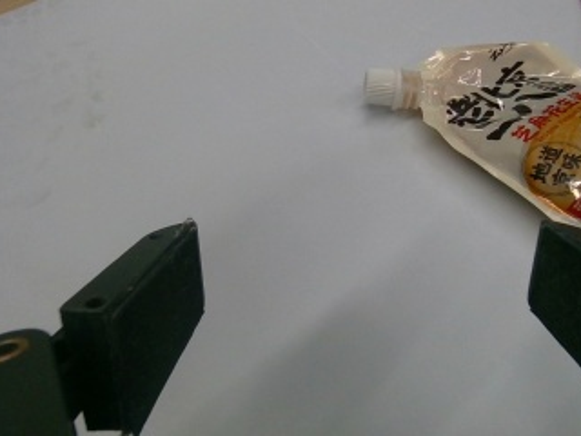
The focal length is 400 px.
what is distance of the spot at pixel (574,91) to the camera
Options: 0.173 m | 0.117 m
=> 0.173 m
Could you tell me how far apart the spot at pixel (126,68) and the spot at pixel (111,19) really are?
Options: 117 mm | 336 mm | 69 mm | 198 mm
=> 69 mm
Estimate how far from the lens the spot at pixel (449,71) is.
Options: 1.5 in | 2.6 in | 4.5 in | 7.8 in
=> 7.8 in
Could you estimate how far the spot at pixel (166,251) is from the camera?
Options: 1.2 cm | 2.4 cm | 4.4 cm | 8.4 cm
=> 8.4 cm
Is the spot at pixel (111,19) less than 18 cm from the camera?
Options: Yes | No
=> No
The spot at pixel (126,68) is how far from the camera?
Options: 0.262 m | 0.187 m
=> 0.262 m
